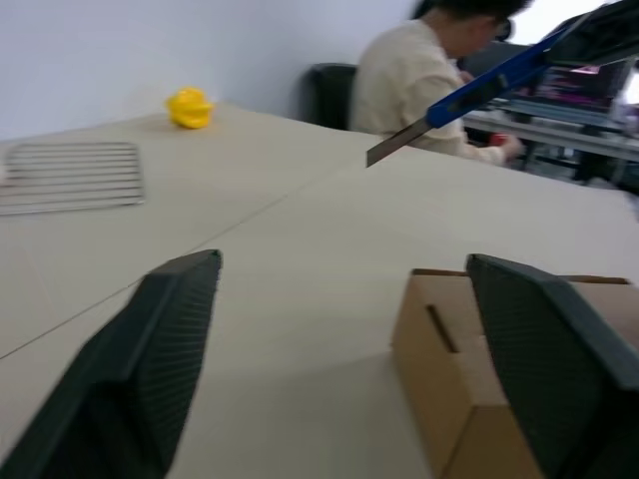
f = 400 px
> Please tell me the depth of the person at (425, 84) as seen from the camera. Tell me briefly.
The person at (425, 84) appears at a camera distance of 81.2 cm.
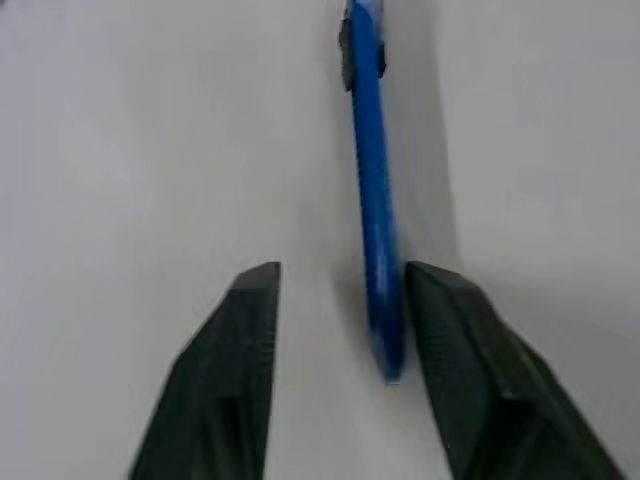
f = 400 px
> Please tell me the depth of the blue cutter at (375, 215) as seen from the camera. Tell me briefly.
The blue cutter at (375, 215) appears at a camera distance of 10.5 cm.
